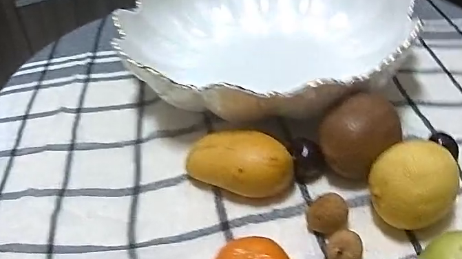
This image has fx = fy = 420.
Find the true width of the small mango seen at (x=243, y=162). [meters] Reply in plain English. Maybe 0.044m.
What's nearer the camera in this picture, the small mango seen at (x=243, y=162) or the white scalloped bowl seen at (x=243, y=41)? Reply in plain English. The small mango, it seems.
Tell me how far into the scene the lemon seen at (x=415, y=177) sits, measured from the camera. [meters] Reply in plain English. The depth is 0.225m.
